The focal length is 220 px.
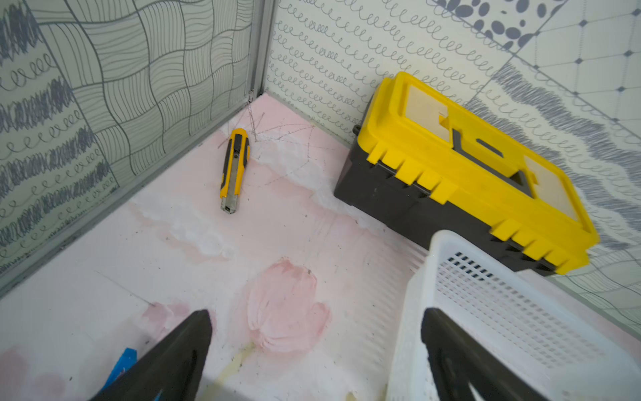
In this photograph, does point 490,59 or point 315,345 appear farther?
point 490,59

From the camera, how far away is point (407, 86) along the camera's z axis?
1.106 ft

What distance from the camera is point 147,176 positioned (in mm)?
336

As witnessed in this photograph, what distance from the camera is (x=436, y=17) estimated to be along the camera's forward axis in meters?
0.323

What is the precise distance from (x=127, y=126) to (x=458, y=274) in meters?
0.491

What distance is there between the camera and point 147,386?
6.2 cm

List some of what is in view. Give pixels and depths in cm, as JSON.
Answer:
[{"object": "yellow-and-black toolbox", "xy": [468, 156], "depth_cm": 29.2}, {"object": "yellow utility knife", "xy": [234, 169], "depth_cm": 36.5}]

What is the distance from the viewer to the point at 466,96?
0.368m

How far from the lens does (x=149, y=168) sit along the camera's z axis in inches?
13.53

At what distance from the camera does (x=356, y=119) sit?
474 mm

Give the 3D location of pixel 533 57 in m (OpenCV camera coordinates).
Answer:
(0.298, -0.177, 0.308)

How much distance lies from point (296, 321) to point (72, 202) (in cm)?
30.5

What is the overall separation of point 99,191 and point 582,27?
0.643 metres

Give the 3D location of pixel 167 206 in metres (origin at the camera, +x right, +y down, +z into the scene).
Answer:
(-0.207, 0.014, 0.310)

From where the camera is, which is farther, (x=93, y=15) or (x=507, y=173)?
(x=507, y=173)

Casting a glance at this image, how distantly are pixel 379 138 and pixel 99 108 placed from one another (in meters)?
0.315

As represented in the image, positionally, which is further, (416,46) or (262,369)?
(416,46)

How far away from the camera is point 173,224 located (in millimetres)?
303
